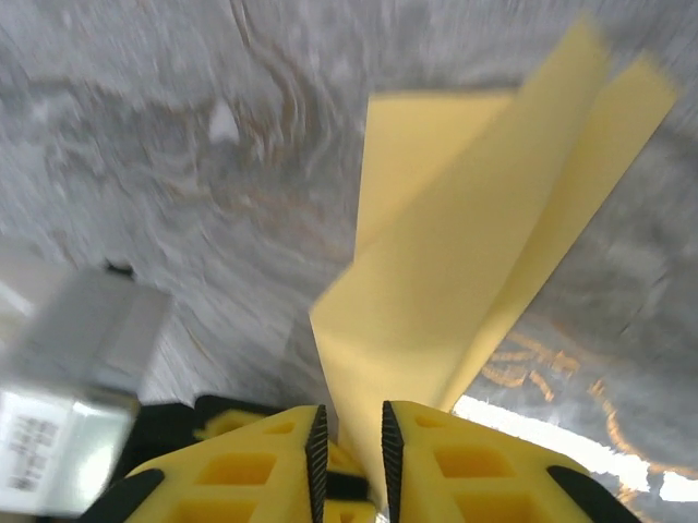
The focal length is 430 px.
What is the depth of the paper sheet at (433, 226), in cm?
13.4
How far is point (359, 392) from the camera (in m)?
0.153
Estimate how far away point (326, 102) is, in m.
0.152
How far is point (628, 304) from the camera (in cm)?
10.3
